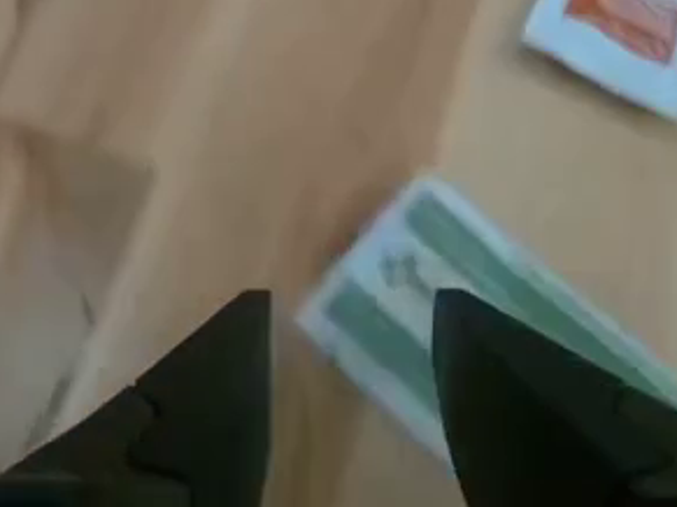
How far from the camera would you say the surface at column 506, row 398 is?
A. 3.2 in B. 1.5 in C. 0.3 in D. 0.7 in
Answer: A
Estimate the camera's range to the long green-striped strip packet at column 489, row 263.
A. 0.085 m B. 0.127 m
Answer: B
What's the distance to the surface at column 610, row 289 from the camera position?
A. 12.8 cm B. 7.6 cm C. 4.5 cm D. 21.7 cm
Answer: A
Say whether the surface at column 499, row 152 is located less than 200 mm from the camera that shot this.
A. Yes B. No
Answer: A
